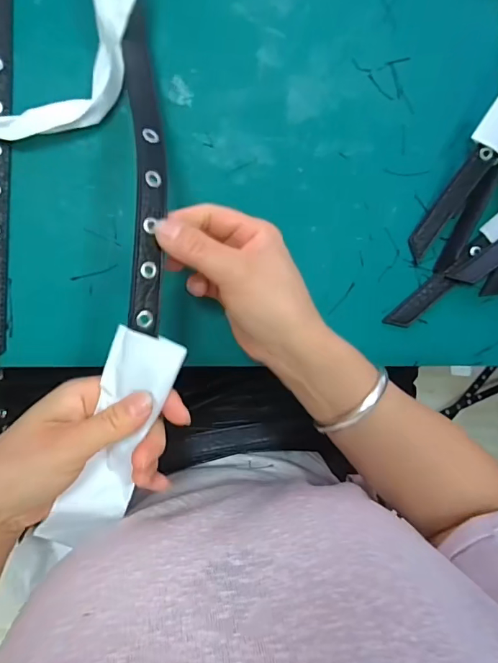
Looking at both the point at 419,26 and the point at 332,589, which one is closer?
the point at 332,589

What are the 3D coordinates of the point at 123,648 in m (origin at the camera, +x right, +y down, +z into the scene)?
(-0.057, 0.144, 0.206)

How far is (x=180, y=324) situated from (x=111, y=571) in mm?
182

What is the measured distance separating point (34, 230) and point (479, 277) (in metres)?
0.360

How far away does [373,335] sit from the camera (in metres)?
0.383

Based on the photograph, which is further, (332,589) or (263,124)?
(263,124)

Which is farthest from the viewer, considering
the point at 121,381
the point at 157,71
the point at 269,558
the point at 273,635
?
the point at 157,71

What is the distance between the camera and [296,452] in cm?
43.4

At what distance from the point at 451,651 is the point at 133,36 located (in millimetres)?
406

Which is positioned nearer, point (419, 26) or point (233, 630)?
point (233, 630)

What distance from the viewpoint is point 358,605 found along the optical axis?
0.713ft

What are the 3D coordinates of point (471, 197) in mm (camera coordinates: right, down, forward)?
(182, -110, 372)

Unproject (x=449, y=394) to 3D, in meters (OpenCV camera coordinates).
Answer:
(0.498, 0.156, 1.123)

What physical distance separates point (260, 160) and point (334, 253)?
0.313ft

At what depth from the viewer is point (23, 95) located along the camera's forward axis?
0.342m

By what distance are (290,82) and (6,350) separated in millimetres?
304

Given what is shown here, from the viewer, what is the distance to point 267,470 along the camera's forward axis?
39.7 centimetres

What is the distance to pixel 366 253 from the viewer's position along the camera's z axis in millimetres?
380

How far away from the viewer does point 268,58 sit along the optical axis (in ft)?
1.173

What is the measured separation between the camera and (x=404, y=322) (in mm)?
382

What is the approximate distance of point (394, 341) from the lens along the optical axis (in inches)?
15.17

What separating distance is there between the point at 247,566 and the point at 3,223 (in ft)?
0.967

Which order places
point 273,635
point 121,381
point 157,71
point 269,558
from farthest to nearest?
point 157,71
point 121,381
point 269,558
point 273,635
